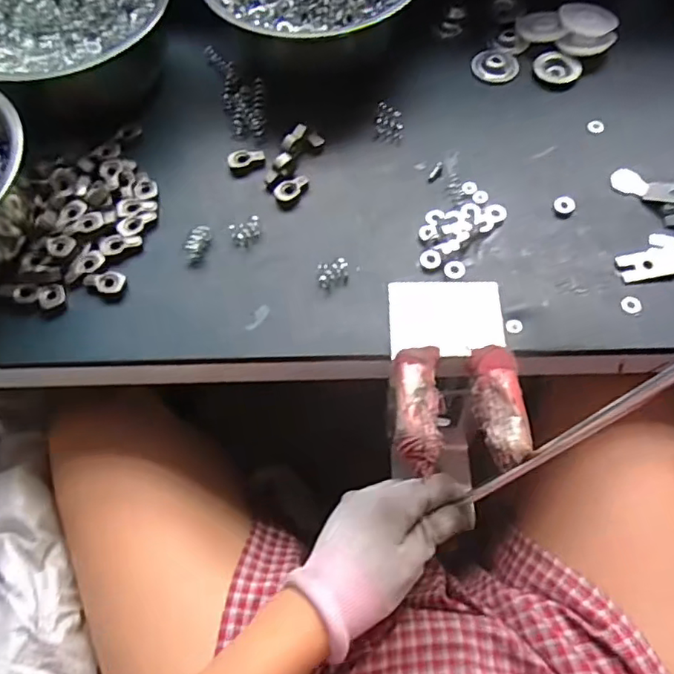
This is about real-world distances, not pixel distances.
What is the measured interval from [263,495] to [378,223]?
1.397 feet

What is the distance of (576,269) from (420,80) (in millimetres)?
217

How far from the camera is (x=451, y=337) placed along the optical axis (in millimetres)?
371

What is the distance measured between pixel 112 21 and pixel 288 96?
0.173m

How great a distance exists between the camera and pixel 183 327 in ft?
1.300

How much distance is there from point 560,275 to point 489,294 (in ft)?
0.183

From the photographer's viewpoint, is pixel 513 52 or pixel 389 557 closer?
pixel 389 557

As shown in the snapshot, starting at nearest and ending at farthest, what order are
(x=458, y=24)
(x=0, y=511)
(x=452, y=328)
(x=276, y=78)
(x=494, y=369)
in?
(x=494, y=369) → (x=452, y=328) → (x=0, y=511) → (x=276, y=78) → (x=458, y=24)

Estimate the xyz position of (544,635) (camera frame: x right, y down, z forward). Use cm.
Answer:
(13.8, 19.8, 37.3)

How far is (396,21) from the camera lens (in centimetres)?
48.7

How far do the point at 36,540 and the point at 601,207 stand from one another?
1.610 feet

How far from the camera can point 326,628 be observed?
1.063ft

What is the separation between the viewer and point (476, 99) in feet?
1.571

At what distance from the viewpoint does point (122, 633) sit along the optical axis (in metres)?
0.408

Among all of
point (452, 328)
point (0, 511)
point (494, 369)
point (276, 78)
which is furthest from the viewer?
point (276, 78)

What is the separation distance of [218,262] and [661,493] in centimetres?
35.3

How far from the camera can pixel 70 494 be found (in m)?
0.438

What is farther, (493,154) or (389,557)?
(493,154)

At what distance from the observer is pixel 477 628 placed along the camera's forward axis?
1.265 feet

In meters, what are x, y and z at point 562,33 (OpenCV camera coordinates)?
(0.197, -0.265, 0.491)

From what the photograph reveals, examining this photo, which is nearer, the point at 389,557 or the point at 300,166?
the point at 389,557

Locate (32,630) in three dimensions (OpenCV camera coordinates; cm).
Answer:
(-20.7, 19.9, 38.2)

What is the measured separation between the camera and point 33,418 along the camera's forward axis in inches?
17.91
